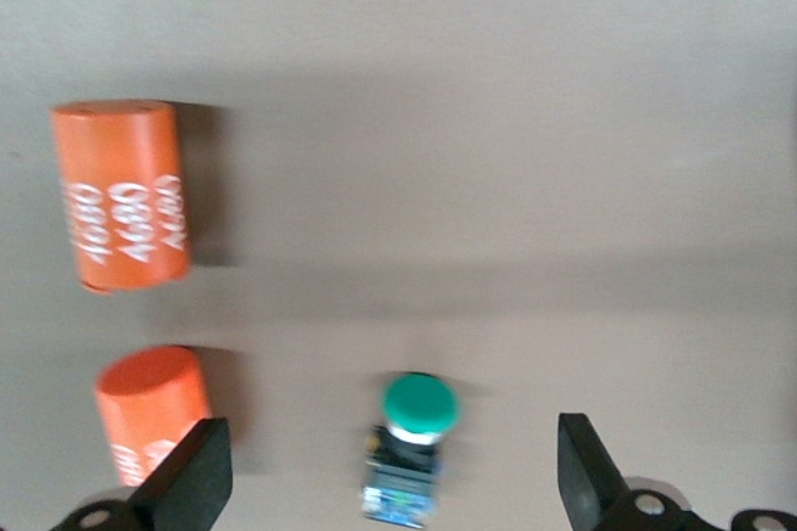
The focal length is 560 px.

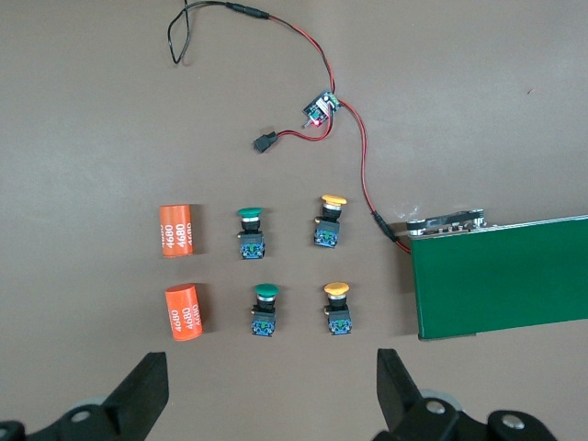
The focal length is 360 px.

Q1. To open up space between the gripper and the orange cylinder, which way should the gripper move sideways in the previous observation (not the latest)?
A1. Right

